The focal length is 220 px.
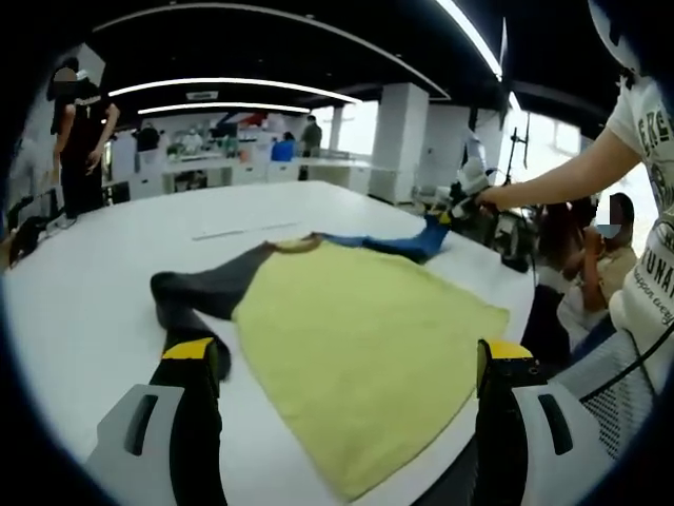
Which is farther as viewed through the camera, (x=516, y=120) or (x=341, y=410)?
(x=516, y=120)

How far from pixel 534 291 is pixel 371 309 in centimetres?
43.4

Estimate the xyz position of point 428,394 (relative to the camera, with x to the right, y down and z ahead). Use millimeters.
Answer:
(85, 154, 186)

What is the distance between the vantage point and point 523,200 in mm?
354

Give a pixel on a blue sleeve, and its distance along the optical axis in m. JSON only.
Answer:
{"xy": [405, 246], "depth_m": 0.505}

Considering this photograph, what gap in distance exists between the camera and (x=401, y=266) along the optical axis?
0.430 m

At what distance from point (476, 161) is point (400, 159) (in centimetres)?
402.5

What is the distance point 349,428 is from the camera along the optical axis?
0.493 ft

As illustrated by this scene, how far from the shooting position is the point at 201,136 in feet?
14.389

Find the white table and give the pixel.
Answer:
[95, 285]

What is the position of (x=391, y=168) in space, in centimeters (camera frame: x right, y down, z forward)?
(88.2, -156.7, 417.7)

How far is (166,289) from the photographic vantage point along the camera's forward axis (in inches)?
8.80

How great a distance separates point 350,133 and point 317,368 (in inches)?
232.77

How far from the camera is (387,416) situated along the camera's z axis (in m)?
0.163

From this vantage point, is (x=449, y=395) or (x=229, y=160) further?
(x=229, y=160)

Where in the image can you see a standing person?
(81, 127)

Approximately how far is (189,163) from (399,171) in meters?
3.608

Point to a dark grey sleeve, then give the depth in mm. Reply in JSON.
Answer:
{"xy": [205, 285], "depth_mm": 276}

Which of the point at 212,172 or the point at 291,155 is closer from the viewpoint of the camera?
the point at 291,155

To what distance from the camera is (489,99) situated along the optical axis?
319.3cm

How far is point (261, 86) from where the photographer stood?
14.641 feet
